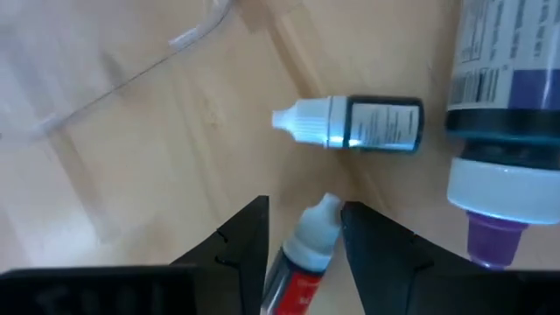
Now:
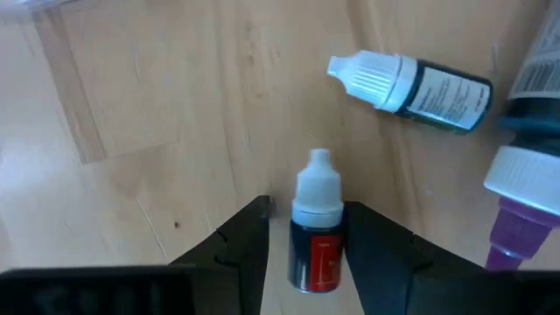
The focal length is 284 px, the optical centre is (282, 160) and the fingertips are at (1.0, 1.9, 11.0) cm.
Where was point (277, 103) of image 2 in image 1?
[242, 157]
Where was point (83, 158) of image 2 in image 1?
[101, 238]
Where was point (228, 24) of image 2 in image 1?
[190, 102]
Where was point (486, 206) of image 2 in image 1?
[458, 218]
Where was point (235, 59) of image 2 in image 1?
[201, 127]
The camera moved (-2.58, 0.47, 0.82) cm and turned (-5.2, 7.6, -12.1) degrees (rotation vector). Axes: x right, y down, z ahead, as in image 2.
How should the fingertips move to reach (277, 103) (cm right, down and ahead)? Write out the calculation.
Same point in image 1: (242, 157)
Lens distortion: small
Without the rotation = (242, 157) rotated by (5.2, -7.6, 12.1) degrees = (207, 118)
Shift in x = 207 - 277 = -70 px
Pixels from centre = 207 - 282 = -75 px
Depth = (focal length * move right - pixels from centre * move ahead) / shift = (284 * (-2.58) - (-75) * 0.82) / (-70) = (-732.72 - (-61.5)) / (-70) = -671.22 / (-70) = 9.6 cm
Right of the camera = (x - centre x) * depth / focal length = (277 - 282) * 9.6 / 284 = -0.2 cm
Down from the camera = (y - centre y) * depth / focal length = (103 - 160) * 9.6 / 284 = -1.9 cm
From the fingertips = (right, down, depth) - fingertips = (-0.2, -1.9, 9.6) - (1.0, 1.9, 11.0) = (-1.2, -3.8, -1.4) cm
If I closed now, would that point be between the fingertips? no
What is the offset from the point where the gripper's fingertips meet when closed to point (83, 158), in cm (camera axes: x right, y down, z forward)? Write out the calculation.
Same point in image 1: (101, 238)
Lens distortion: small
Without the rotation = (101, 238) rotated by (5.2, -7.6, 12.1) degrees = (35, 171)
Shift in x = 35 - 83 = -48 px
Pixels from centre = 35 - 282 = -247 px
Depth = (focal length * move right - pixels from centre * move ahead) / shift = (284 * (-2.58) - (-247) * 0.82) / (-48) = (-732.72 - (-202.54)) / (-48) = -530.18 / (-48) = 11.0 cm
Right of the camera = (x - centre x) * depth / focal length = (83 - 282) * 11.0 / 284 = -7.7 cm
Down from the camera = (y - centre y) * depth / focal length = (158 - 160) * 11.0 / 284 = -0.1 cm
From the fingertips = (right, down, depth) - fingertips = (-7.7, -0.1, 11.0) - (1.0, 1.9, 11.0) = (-8.7, -2.0, 0.0) cm
If I closed now, would that point be between the fingertips? no
